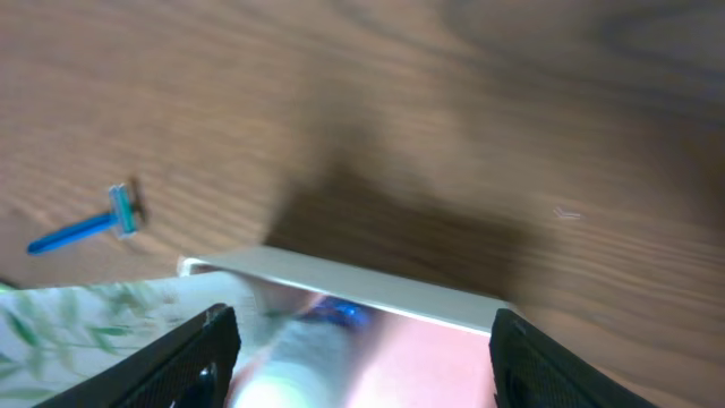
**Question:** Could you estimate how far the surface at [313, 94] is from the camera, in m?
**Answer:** 0.290

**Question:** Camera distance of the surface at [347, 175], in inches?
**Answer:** 11.1

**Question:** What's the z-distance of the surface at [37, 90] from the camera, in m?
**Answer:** 0.341

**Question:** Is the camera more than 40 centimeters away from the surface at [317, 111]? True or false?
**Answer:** False

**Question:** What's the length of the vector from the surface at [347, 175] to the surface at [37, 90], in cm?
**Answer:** 30.9

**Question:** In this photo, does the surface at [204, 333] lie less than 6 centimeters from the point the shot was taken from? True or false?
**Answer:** False

